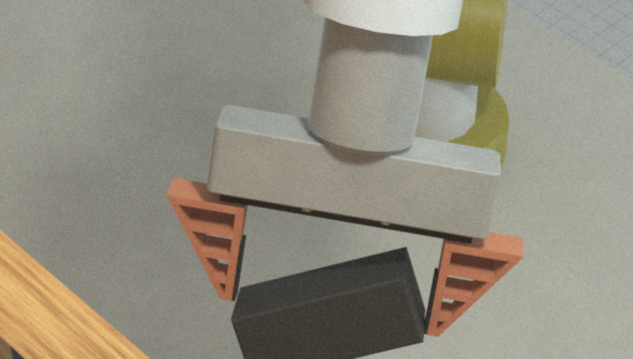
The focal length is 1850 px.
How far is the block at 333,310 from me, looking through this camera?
0.79 m

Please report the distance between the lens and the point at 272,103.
1.36 m

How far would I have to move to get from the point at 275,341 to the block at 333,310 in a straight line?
0.03 m

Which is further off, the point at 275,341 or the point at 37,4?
The point at 37,4

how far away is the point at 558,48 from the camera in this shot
1.40 m

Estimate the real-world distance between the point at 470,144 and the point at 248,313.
0.50 m

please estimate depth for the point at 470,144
1.27 m

